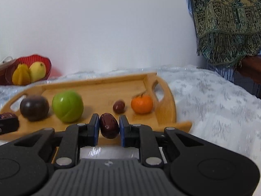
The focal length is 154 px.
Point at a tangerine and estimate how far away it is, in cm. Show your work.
Location: (141, 104)
Endpoints: (142, 94), (142, 114)
Span in pixels = 114 − 94 = 20 px
Actual span ≈ 3.6 cm
Distance from the camera = focal length × actual span / span in pixels = 154 × 3.6 / 20 = 27.7 cm
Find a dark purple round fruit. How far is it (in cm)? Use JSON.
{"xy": [34, 108], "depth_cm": 27.7}
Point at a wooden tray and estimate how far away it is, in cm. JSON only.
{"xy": [90, 84], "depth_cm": 44.8}
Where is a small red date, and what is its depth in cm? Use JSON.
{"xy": [118, 106], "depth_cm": 27.7}
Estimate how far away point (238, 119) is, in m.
0.205
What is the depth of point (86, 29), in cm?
69.8
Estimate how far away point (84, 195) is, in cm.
3.8
